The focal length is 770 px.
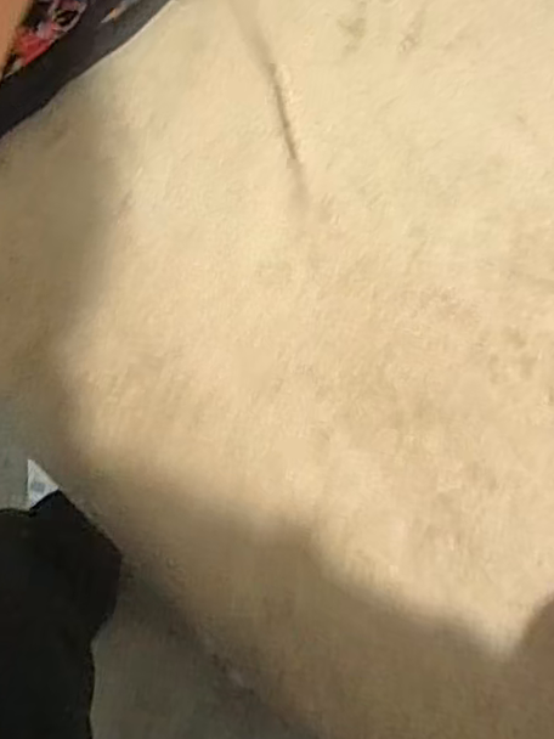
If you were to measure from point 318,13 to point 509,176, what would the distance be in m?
0.150

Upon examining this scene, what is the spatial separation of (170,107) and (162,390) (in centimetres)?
16.5

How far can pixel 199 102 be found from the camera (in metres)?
0.430

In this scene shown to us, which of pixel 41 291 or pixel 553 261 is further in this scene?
pixel 553 261

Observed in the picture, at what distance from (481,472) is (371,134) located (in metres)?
0.202

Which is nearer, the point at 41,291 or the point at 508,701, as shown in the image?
the point at 41,291

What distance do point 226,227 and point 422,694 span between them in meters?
0.272

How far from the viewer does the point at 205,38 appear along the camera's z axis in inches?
16.88

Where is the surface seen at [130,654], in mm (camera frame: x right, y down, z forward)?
(-147, 271, 812)

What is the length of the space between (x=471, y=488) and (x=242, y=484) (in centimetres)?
12.8

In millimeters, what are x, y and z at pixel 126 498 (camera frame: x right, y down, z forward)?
(-85, 69, 443)

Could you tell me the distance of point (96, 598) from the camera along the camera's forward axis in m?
0.481

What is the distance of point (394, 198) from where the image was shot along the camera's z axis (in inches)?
17.63

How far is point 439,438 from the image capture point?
458 mm

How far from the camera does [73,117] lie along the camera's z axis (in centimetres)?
42.1

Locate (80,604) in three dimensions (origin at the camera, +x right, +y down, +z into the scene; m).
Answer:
(-0.116, 0.133, 0.473)

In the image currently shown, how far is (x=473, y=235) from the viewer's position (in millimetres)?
457

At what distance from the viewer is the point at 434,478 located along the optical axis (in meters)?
0.458

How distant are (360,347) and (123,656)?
503 mm

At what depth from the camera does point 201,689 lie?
2.702 ft
